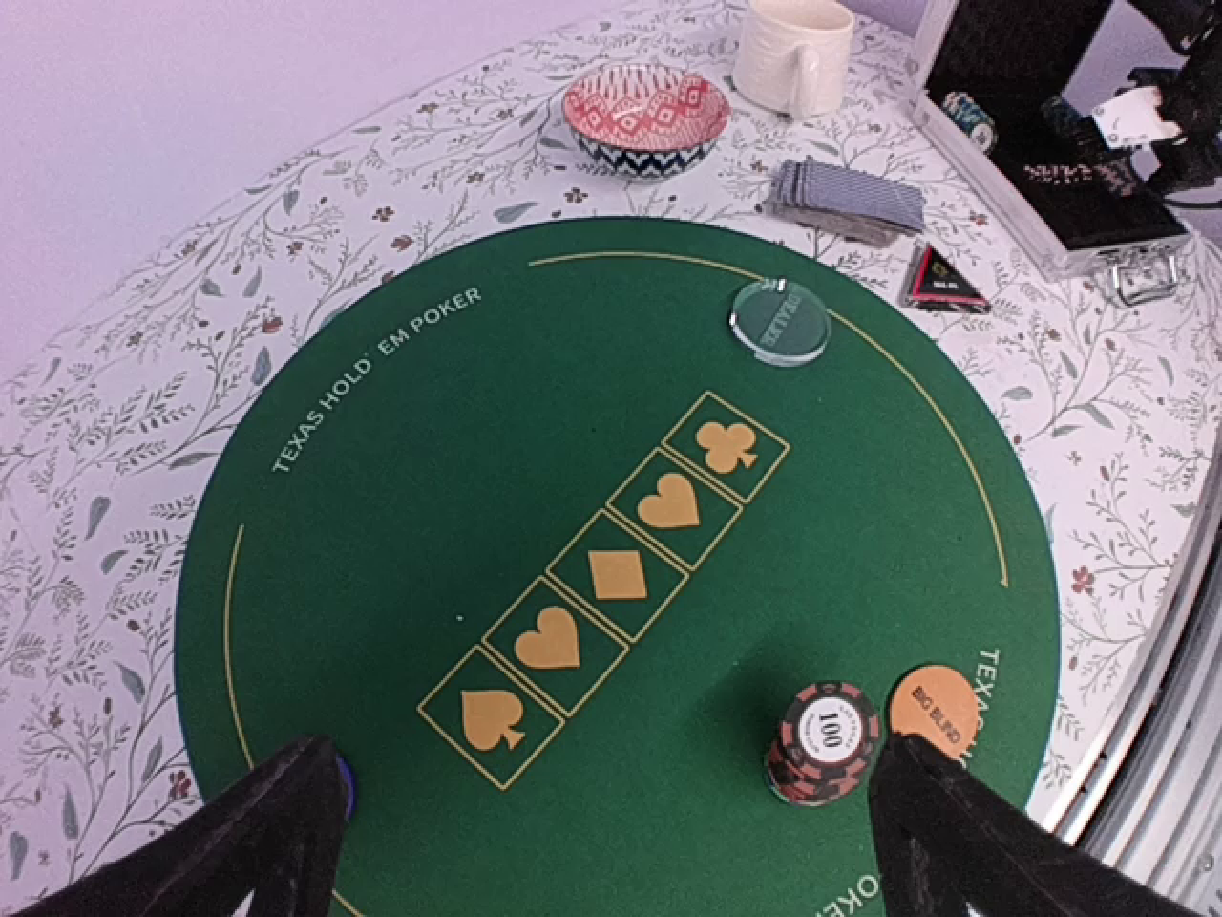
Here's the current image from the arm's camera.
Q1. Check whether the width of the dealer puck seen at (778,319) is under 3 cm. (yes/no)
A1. no

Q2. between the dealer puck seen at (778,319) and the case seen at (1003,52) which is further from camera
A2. the case

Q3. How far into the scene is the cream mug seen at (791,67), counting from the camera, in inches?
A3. 17.5 in

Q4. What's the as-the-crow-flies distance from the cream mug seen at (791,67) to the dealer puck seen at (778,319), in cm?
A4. 24.5 cm

